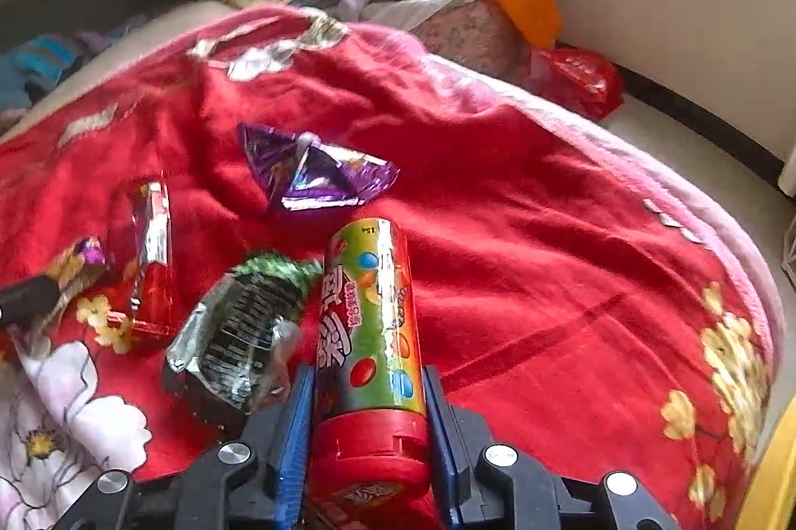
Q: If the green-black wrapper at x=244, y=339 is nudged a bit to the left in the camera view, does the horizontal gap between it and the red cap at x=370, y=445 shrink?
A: No
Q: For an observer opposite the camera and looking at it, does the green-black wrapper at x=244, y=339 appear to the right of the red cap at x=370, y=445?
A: Yes
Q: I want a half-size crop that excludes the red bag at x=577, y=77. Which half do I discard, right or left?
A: Right
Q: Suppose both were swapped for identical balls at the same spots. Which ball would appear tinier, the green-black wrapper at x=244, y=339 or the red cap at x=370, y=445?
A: The green-black wrapper
